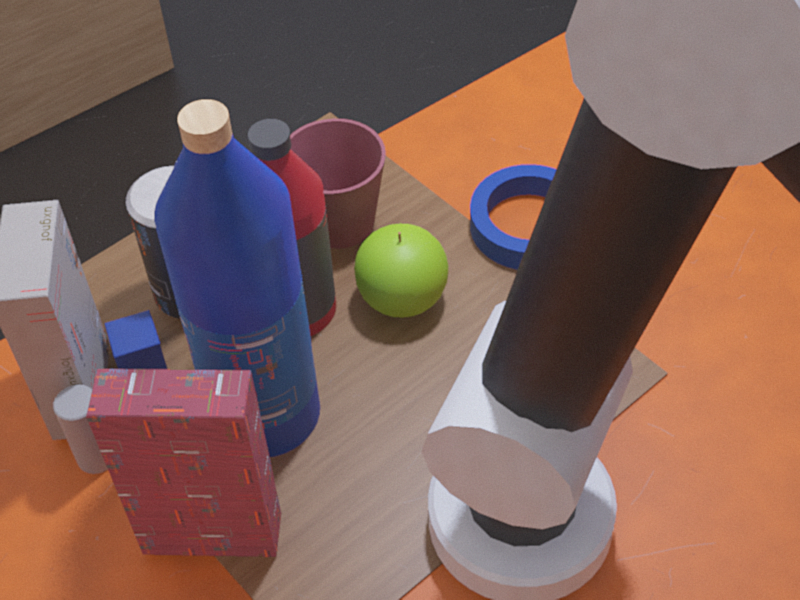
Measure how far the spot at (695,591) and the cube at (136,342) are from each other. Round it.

46 centimeters

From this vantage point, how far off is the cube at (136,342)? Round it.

98 centimeters

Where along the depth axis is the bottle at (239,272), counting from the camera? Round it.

79 centimeters

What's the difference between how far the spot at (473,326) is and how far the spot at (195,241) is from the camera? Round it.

26 centimeters

